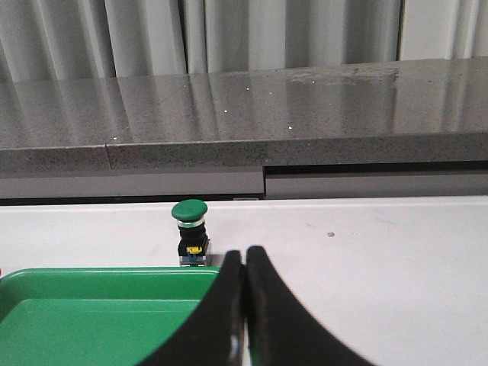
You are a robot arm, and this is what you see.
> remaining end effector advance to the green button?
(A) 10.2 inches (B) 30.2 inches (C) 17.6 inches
A
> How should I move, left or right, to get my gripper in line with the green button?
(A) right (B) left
B
